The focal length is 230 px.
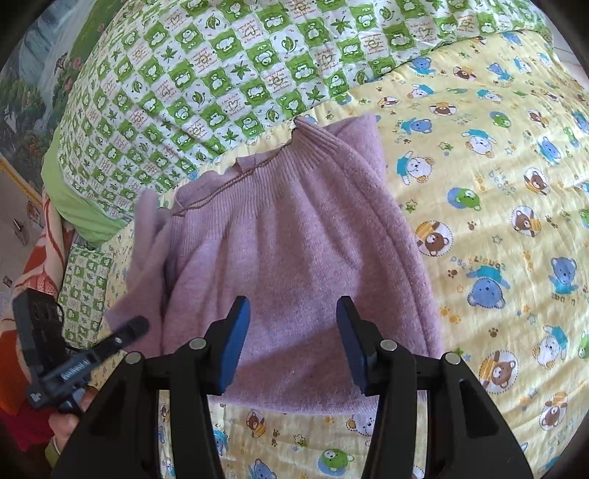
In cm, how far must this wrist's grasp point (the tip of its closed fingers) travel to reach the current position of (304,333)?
4.9

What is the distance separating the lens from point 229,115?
0.321 m

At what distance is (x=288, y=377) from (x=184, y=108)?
1.316 ft

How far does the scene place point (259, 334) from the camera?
7.19 inches

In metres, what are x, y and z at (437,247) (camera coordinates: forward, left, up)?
(0.153, -0.115, -0.003)

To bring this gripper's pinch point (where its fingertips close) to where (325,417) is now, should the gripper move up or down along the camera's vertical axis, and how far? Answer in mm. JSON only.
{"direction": "down", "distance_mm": 98}

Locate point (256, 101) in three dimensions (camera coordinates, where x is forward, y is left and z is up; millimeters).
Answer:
(303, 57, 223)

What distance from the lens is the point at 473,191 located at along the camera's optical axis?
144 millimetres

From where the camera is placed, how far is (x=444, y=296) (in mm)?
135

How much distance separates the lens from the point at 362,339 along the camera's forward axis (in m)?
0.080

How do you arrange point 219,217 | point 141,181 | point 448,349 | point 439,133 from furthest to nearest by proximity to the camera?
point 141,181 > point 219,217 > point 439,133 > point 448,349

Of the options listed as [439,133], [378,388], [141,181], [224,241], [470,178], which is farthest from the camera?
[141,181]

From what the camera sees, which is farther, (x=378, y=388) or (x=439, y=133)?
(x=439, y=133)

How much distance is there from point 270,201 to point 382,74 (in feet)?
0.832

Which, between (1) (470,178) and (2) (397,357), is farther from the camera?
(1) (470,178)

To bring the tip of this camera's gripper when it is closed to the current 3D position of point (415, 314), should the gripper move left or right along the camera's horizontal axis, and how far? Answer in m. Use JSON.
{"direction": "right", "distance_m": 0.074}

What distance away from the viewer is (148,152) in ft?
1.188

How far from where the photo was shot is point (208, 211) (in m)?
0.310

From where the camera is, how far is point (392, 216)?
0.500 feet

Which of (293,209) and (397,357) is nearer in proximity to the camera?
(397,357)

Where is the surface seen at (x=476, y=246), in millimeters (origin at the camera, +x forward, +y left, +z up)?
(132, -142, -2)

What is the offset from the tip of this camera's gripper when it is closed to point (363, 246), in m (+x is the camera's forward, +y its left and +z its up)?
(0.033, -0.052, 0.035)

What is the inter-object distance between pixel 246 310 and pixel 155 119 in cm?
38.5

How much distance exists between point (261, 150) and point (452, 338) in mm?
344

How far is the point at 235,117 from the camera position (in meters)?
0.327

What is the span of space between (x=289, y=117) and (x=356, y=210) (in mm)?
243

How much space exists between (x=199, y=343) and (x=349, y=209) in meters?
0.148
